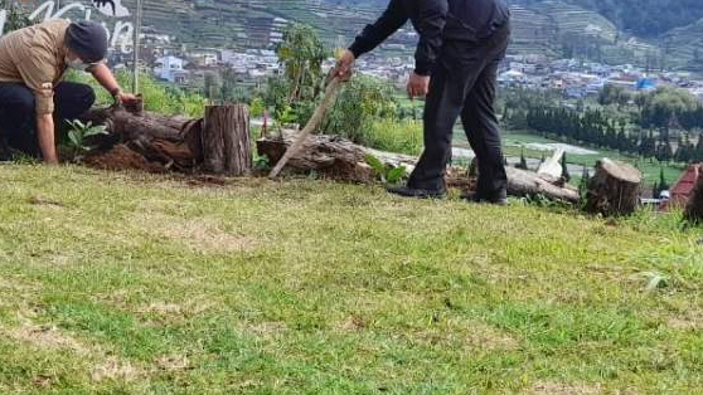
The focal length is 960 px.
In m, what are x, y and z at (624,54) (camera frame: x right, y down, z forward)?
(21.65, -11.36, 76.06)

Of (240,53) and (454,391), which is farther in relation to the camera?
(240,53)

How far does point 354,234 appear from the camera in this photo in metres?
5.12

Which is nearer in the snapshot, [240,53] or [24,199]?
[24,199]

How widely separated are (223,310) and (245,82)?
9.23m

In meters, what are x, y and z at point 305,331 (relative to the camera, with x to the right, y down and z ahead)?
(-0.16, 0.47, 3.39)

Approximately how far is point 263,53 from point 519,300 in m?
9.34

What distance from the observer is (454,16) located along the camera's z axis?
655cm

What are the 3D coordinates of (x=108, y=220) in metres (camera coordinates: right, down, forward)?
(-1.27, 0.12, 5.06)

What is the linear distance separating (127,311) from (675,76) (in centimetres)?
6791

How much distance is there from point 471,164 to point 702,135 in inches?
1406

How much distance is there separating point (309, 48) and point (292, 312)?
6.76 m

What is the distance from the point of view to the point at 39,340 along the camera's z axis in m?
3.09

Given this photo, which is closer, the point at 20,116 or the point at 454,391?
the point at 454,391

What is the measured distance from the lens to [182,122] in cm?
731

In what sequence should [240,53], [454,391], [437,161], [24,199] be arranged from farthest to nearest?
[240,53], [437,161], [24,199], [454,391]

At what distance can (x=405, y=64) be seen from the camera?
11.8 meters

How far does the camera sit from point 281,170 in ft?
24.2

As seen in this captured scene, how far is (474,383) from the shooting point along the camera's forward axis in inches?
115

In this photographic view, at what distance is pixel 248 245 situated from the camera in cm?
471

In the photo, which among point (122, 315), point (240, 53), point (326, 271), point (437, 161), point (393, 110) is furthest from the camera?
point (240, 53)

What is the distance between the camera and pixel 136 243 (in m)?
4.58

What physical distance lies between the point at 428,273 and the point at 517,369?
1.27 m
